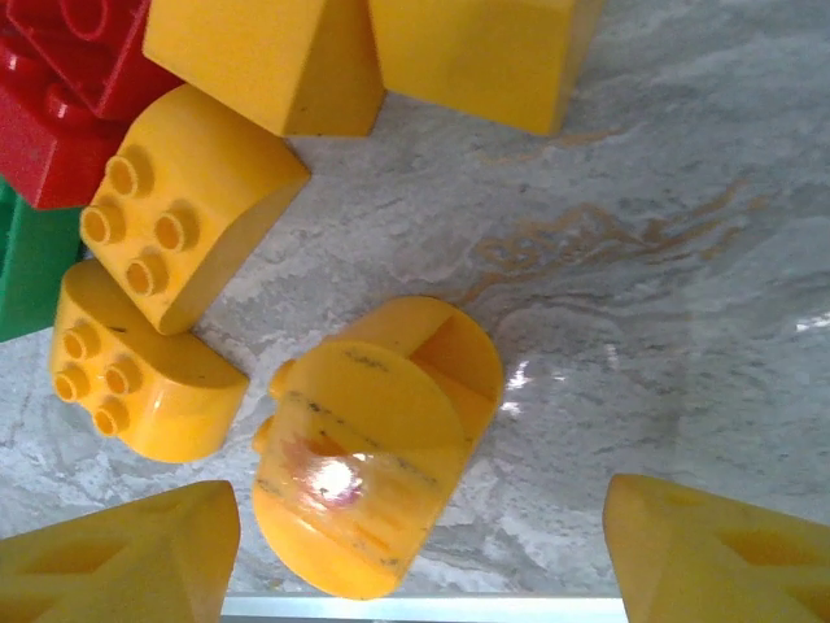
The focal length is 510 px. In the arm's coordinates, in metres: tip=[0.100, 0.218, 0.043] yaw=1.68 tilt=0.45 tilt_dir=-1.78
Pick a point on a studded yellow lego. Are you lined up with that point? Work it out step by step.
Studded yellow lego: at (182, 227)
Where the gripper would land: (422, 503)
Error right in the picture ≈ -0.058 m
Error up in the picture ≈ 0.048 m
Picture right, in the arm's axes = (cos(yaw), sin(yaw)) = (cos(1.68), sin(1.68)) = (-0.109, 0.994)
Picture up, in the arm's axes = (-sin(yaw), cos(yaw)) = (-0.994, -0.109)
Move = error right × picture right + error up × picture up = -0.058 × (-0.109, 0.994) + 0.048 × (-0.994, -0.109) = (-0.041, -0.063) m
Target = tip + move = (0.100, 0.218) + (-0.041, -0.063) = (0.059, 0.155) m
Length of the move = √((-0.041)² + (-0.063)²) = 0.075 m
Lined up (within 0.02 m)? 0.075 ≥ 0.02, so no
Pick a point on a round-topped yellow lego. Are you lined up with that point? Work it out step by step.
Round-topped yellow lego: at (370, 448)
Where the gripper would land: (422, 503)
Error right in the picture ≈ -0.009 m
Error up in the picture ≈ 0.010 m
Picture right, in the arm's axes = (cos(yaw), sin(yaw)) = (cos(1.68), sin(1.68)) = (-0.109, 0.994)
Picture up, in the arm's axes = (-sin(yaw), cos(yaw)) = (-0.994, -0.109)
Move = error right × picture right + error up × picture up = -0.009 × (-0.109, 0.994) + 0.010 × (-0.994, -0.109) = (-0.009, -0.010) m
Target = tip + move = (0.100, 0.218) + (-0.009, -0.010) = (0.091, 0.208) m
Length of the move = √((-0.009)² + (-0.010)²) = 0.013 m
Lined up (within 0.02 m)? 0.013 < 0.02, so yes
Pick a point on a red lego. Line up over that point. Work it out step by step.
Red lego: at (65, 78)
Where the gripper would land: (422, 503)
Error right in the picture ≈ -0.083 m
Error up in the picture ≈ 0.079 m
Picture right, in the arm's axes = (cos(yaw), sin(yaw)) = (cos(1.68), sin(1.68)) = (-0.109, 0.994)
Picture up, in the arm's axes = (-sin(yaw), cos(yaw)) = (-0.994, -0.109)
Move = error right × picture right + error up × picture up = -0.083 × (-0.109, 0.994) + 0.079 × (-0.994, -0.109) = (-0.069, -0.091) m
Target = tip + move = (0.100, 0.218) + (-0.069, -0.091) = (0.031, 0.127) m
Length of the move = √((-0.069)² + (-0.091)²) = 0.114 m
Lined up before moving (within 0.02 m)? 0.114 ≥ 0.02, so no
